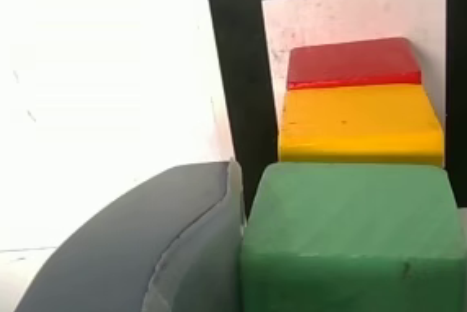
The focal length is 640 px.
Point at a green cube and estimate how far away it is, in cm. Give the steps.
Position in the image: (351, 247)
Endpoints: (242, 289), (462, 289)
Size in pixels = 462 - 242 = 220 px
Physical size ~ 3.7 cm
Distance = focal length * physical size / size in pixels = 640 * 3.7 / 220 = 10.8 cm
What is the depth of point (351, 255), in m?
0.108
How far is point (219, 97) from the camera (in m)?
0.238
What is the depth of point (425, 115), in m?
0.167
